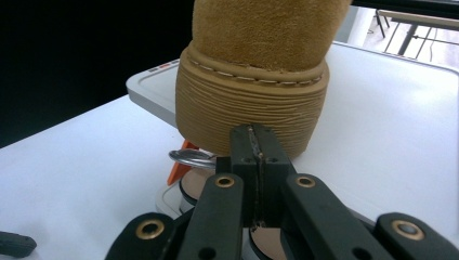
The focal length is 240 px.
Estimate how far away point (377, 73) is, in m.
0.235
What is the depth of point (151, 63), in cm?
116.6
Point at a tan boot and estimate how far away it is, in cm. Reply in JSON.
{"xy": [254, 69], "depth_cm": 9.7}
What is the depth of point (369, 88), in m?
0.207
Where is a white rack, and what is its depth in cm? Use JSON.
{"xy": [400, 102], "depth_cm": 18.7}
